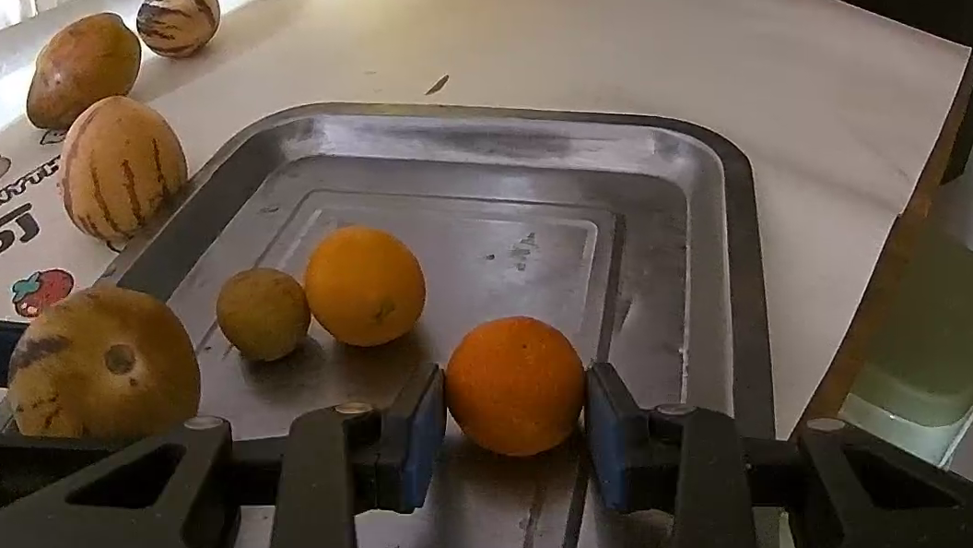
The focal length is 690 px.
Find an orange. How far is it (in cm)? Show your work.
Position in the image: (513, 385)
Opposite edges: (515, 316), (515, 458)
Apparent size = 458 - 316 = 142 px
Actual size ≈ 3.1 cm
Depth = focal length × actual size / apparent size = 690 × 3.1 / 142 = 15.1 cm
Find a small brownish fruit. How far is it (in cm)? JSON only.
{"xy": [261, 314], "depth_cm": 18.1}
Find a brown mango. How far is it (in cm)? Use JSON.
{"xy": [81, 68], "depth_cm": 28.8}
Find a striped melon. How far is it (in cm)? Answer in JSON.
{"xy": [122, 167], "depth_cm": 21.7}
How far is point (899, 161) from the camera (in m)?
0.269
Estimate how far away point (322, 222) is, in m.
0.243
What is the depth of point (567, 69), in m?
0.334
